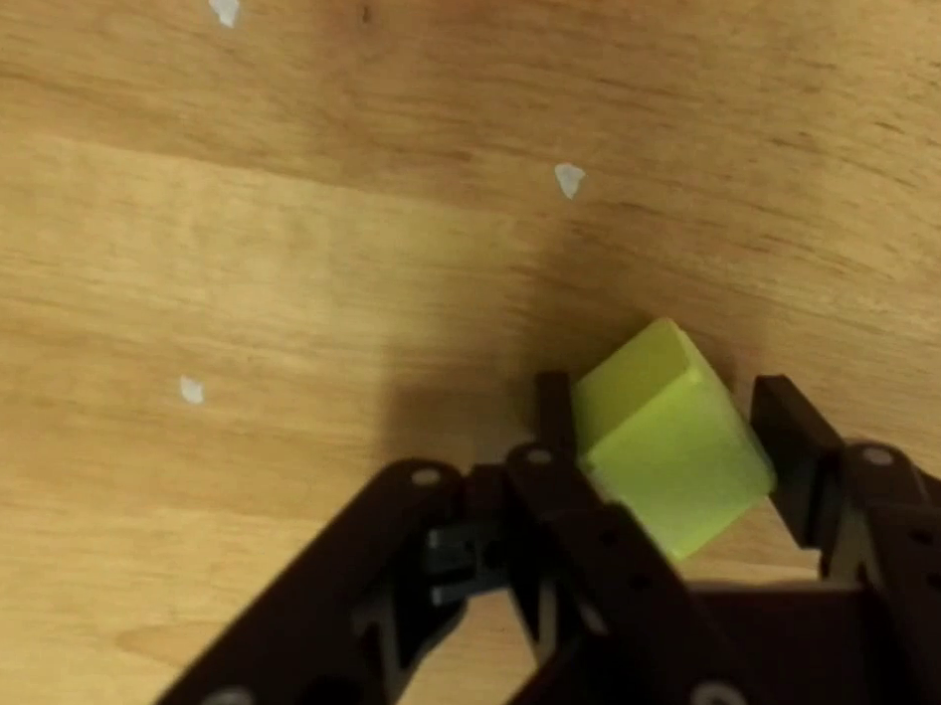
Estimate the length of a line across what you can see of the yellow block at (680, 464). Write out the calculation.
Real span: about 4.4 cm
Opposite edges: (603, 360), (727, 527)
Span in pixels = sqrt((727 - 603)^2 + (527 - 360)^2) = 208 px
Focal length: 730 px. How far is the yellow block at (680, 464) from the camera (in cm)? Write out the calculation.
Distance from the camera = focal length * real span / span in pixels = 730 * 4.4 / 208 = 15.4 cm
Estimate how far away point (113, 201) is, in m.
0.144
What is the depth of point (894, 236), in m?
0.167
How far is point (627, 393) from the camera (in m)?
0.149
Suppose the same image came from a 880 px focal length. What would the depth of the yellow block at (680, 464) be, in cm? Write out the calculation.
Distance from the camera = focal length * real span / span in pixels = 880 * 4.4 / 208 = 18.6 cm
